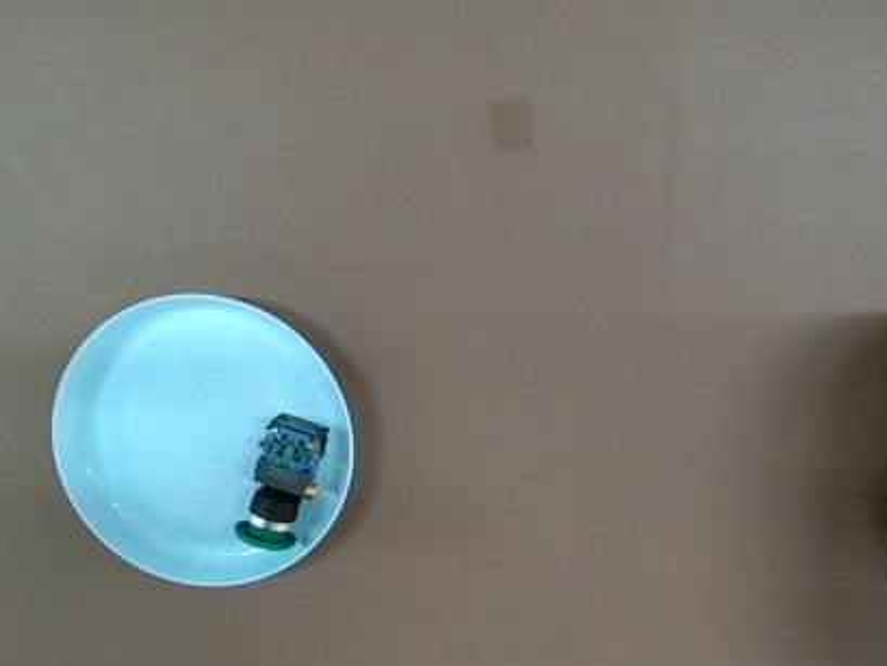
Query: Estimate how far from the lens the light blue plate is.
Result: 52.4 cm
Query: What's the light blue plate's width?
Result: 18.3 cm
